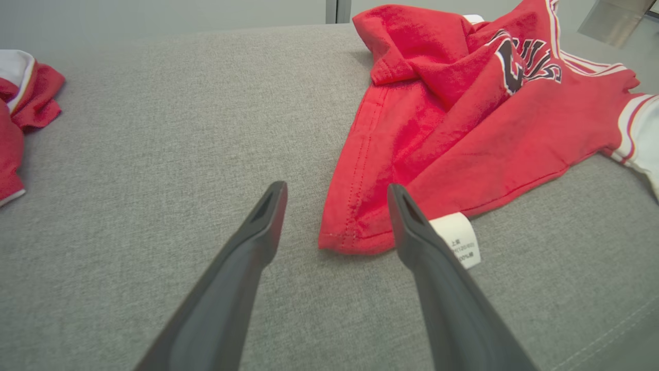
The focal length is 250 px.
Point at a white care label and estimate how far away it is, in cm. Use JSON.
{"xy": [451, 225], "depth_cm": 14.0}
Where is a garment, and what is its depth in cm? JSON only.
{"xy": [488, 108], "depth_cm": 18.6}
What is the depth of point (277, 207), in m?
0.09
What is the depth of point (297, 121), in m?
0.21
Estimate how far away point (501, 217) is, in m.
0.17
